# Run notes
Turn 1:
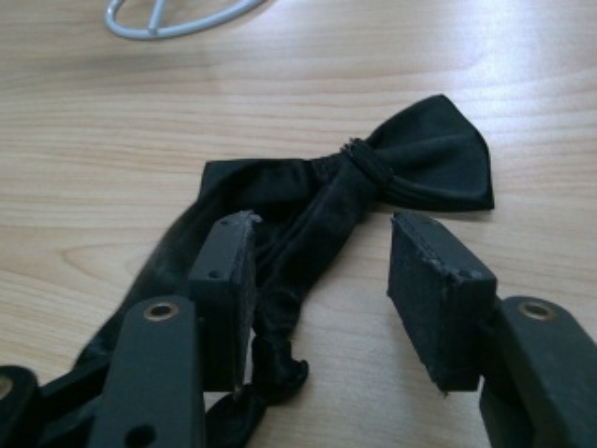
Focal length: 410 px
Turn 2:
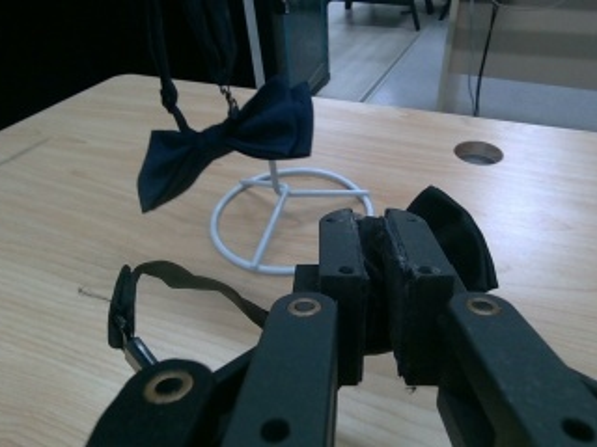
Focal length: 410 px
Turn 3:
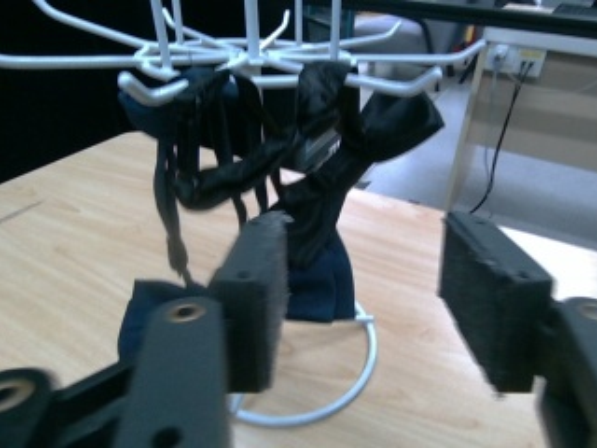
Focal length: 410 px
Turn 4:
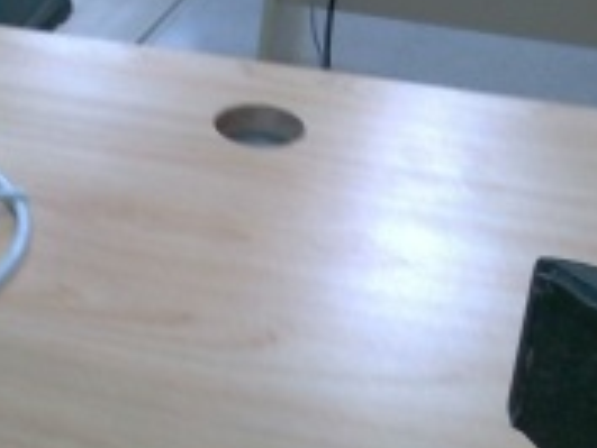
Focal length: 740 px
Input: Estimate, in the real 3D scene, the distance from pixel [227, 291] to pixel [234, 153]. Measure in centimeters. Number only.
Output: 10.9
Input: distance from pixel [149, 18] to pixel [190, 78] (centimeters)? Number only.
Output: 189.1
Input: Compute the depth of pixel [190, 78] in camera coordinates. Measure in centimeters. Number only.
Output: 44.6
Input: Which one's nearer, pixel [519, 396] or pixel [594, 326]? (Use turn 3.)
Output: pixel [594, 326]
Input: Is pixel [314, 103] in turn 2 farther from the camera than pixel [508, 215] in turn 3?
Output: Nope.
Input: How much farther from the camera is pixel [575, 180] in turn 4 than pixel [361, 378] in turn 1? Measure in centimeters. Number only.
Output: 29.1
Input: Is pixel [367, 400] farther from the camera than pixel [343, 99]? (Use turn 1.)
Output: Nope.
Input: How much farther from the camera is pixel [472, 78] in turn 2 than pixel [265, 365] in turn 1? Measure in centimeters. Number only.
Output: 128.6
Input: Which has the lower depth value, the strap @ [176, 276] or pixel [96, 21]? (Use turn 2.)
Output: strap @ [176, 276]
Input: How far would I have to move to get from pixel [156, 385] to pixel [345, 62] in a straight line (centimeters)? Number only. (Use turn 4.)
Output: 192.1
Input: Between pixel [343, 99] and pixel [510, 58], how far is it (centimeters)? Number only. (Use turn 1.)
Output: 7.3
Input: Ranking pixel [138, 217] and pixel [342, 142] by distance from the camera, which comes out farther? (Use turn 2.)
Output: pixel [342, 142]
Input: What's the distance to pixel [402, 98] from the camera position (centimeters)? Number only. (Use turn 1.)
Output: 17.4
